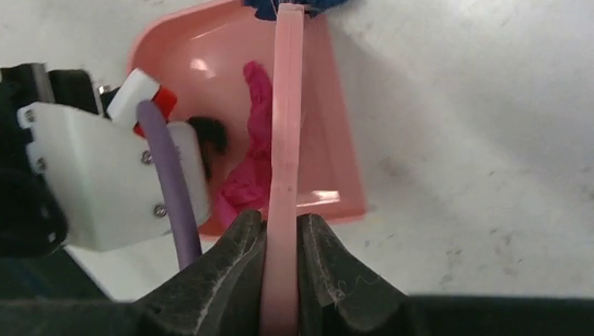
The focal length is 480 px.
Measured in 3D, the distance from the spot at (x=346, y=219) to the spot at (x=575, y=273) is 5.0 inches.
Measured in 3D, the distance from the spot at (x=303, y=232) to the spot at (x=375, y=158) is 6.7 inches.
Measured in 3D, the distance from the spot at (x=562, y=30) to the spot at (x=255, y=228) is 7.7 inches.
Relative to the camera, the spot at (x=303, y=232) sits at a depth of 4.7 inches.
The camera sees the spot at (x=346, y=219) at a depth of 11.7 inches.
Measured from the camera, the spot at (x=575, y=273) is 10.0 inches away.
